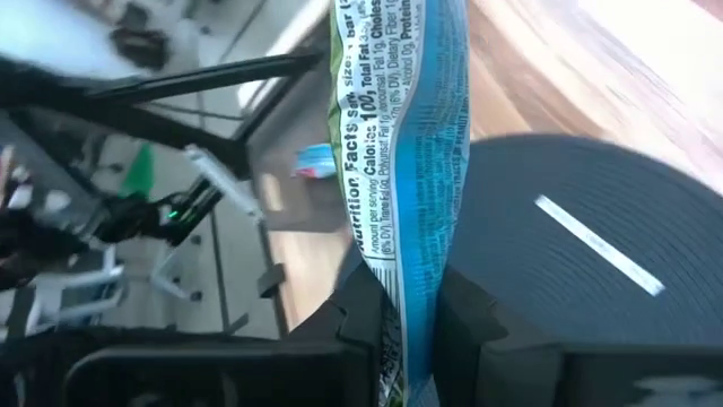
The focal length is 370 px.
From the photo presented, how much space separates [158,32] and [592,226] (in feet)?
15.338

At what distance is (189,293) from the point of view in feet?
8.086

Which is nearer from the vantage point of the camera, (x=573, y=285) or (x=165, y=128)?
(x=573, y=285)

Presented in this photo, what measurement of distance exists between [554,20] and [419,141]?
1.076 feet

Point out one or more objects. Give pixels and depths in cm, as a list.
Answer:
- granola bar [402, 158]: 8.0 cm

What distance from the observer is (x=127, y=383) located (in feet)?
0.117

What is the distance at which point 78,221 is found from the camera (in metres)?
0.598

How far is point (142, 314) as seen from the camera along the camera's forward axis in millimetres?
2800

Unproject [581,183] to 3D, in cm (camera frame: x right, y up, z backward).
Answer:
(17.0, 1.8, -28.3)

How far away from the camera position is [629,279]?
25.1 cm

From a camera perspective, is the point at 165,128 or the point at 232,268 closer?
the point at 165,128

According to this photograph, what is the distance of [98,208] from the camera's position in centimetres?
60.8

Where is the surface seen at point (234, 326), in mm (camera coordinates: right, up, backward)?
(-718, -672, -2052)

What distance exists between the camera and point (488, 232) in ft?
1.063

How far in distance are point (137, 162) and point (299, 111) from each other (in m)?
3.938

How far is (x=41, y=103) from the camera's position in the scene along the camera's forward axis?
413 millimetres

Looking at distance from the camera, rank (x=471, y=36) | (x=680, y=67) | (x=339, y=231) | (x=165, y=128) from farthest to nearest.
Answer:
(x=165, y=128)
(x=339, y=231)
(x=471, y=36)
(x=680, y=67)

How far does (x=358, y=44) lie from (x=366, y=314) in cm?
5.5
